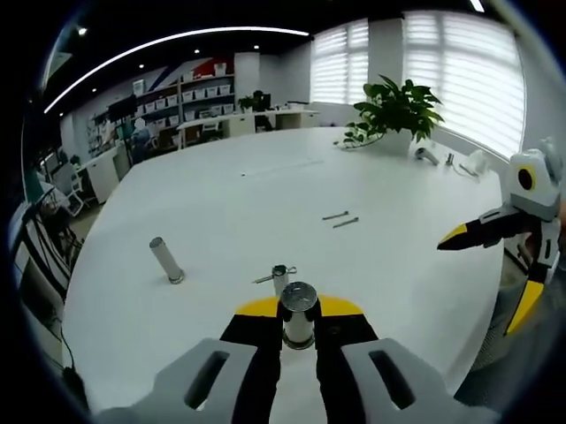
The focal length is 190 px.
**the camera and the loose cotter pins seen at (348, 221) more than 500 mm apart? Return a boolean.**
False

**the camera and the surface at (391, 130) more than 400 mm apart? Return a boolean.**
True

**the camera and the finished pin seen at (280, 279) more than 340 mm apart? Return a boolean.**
False

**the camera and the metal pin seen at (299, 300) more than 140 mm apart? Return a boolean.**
False

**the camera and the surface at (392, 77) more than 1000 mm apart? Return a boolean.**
True

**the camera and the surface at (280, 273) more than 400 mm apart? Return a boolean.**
False

